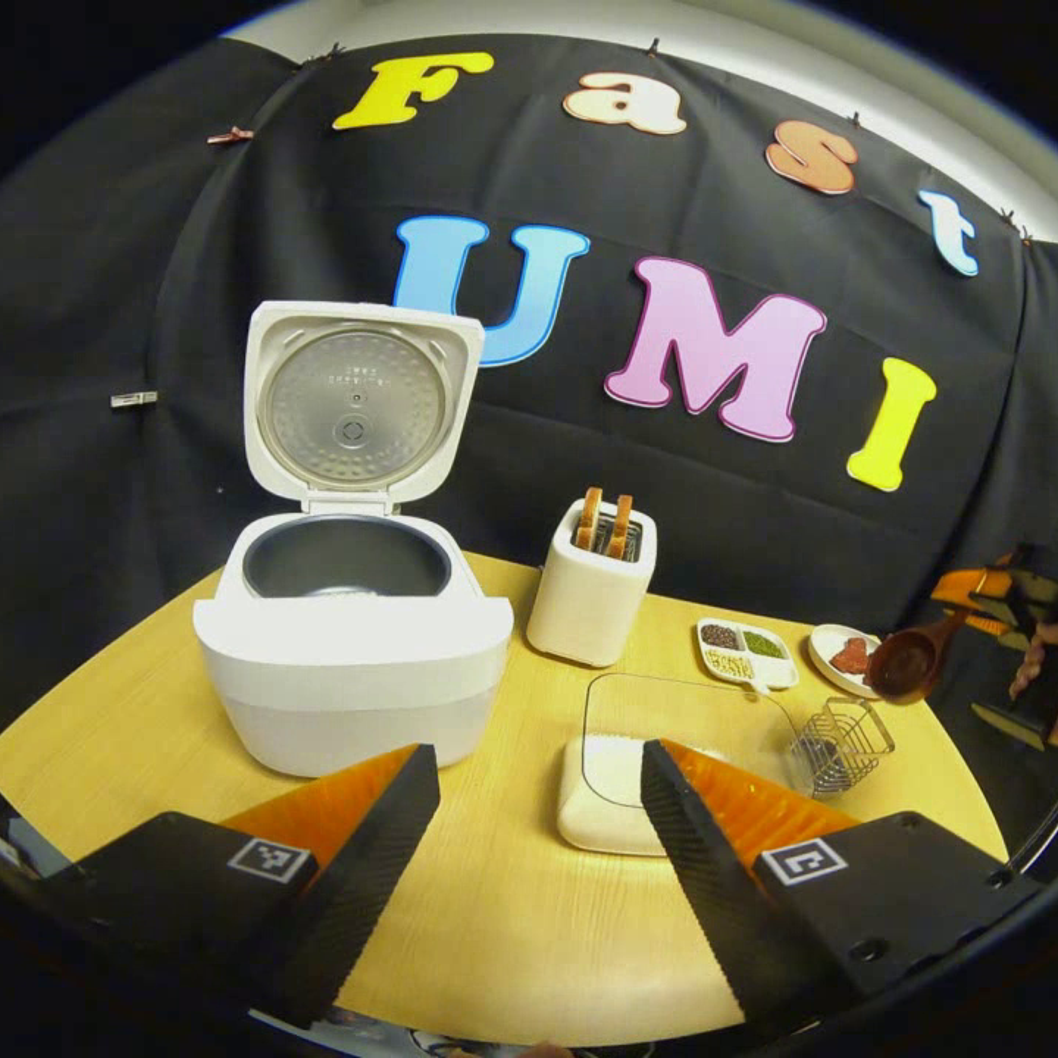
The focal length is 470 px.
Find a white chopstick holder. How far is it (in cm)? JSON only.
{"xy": [595, 598], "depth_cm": 51.6}
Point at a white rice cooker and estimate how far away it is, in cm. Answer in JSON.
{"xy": [350, 660], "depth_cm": 24.8}
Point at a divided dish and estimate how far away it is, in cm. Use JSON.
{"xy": [745, 651], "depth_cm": 62.1}
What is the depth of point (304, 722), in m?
0.263
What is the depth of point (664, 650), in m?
0.623
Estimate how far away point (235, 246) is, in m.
0.582
